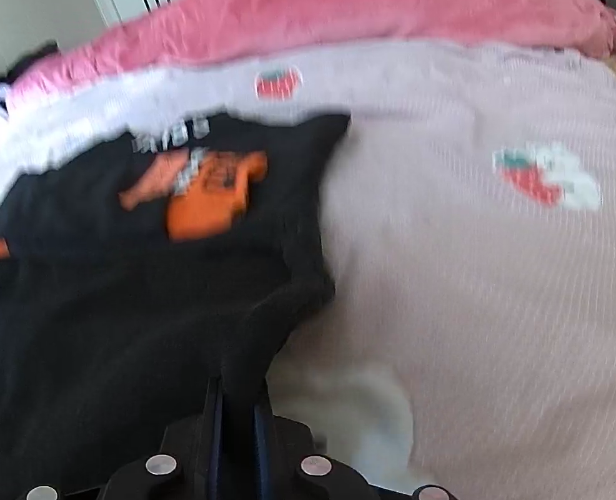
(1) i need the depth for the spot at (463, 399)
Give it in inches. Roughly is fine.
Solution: around 6 inches
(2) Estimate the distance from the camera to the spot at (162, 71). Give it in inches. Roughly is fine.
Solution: around 24 inches
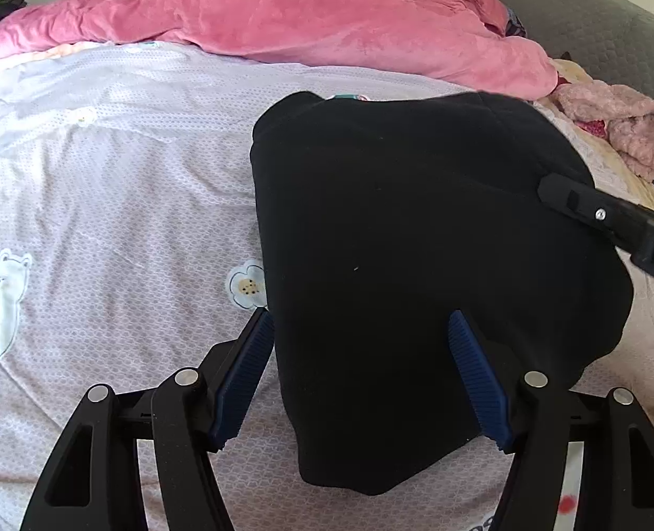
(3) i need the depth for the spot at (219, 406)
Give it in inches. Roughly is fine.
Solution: around 3 inches
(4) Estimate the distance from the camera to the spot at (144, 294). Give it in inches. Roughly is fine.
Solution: around 7 inches
